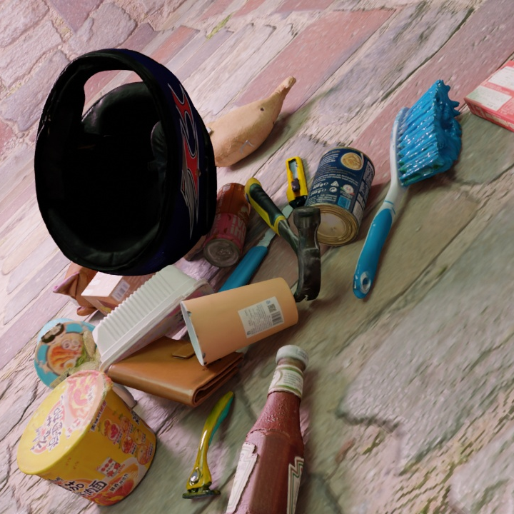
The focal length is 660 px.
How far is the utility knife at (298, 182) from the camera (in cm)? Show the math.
Opposite edges: (296, 156), (297, 207)
Actual size across the line of sight: about 7.9 cm
Size in pixels = sqrt((297 - 296)^2 + (207 - 156)^2) = 51 px
Distance from the camera = focal length * actual size / size in pixels = 660 * 7.9 / 51 = 102.2 cm
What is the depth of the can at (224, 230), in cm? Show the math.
Opposite edges: (241, 184), (218, 267)
Actual size across the line of sight: about 13.3 cm
Size in pixels = sqrt((241 - 218)^2 + (267 - 184)^2) = 86 px
Distance from the camera = focal length * actual size / size in pixels = 660 * 13.3 / 86 = 102.1 cm
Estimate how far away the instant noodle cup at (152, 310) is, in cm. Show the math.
Opposite edges: (100, 369), (204, 279)
Actual size across the line of sight: about 18.2 cm
Size in pixels = sqrt((204 - 100)^2 + (369 - 279)^2) = 138 px
Distance from the camera = focal length * actual size / size in pixels = 660 * 18.2 / 138 = 87.0 cm
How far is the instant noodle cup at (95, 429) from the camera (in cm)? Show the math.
Opposite edges: (35, 410), (148, 469)
Actual size across the line of sight: about 15.1 cm
Size in pixels = sqrt((148 - 35)^2 + (469 - 410)^2) = 127 px
Distance from the camera = focal length * actual size / size in pixels = 660 * 15.1 / 127 = 78.5 cm
